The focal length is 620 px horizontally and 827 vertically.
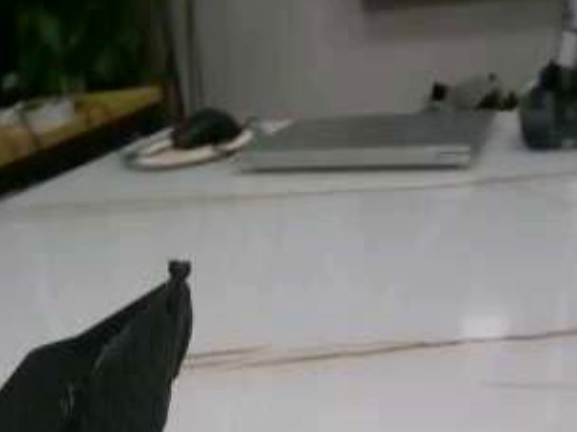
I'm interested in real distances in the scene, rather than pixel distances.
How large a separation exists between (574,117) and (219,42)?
94.98 inches

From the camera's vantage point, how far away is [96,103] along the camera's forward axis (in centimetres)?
182.0

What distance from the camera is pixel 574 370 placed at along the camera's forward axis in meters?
0.315

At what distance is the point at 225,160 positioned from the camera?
2.874 feet

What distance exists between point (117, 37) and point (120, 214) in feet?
7.015

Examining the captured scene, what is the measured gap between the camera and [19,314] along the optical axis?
537mm

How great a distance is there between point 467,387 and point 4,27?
1.887 meters

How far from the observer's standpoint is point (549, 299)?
0.384 meters

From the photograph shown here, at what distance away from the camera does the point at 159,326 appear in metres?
0.115

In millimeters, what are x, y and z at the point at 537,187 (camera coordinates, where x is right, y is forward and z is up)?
(244, 571, 22)

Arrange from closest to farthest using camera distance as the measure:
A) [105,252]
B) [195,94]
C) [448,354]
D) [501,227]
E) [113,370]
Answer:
[113,370], [448,354], [501,227], [105,252], [195,94]

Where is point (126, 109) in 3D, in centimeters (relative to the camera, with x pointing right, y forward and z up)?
(-43.0, 180.1, 21.4)

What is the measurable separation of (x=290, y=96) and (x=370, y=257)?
236.2cm

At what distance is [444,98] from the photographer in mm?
2278

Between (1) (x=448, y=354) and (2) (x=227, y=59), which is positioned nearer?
(1) (x=448, y=354)

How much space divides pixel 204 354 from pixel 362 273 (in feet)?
0.432

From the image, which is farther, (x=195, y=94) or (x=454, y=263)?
(x=195, y=94)

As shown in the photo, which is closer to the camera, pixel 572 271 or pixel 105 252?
pixel 572 271

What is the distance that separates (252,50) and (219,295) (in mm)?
2445

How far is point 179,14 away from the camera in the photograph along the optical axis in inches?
116.19

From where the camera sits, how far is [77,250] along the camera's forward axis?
2.137 feet

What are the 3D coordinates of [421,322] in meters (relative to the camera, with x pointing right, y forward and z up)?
(0.089, 0.396, -0.053)

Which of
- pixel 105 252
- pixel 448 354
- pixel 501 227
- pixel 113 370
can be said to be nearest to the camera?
pixel 113 370
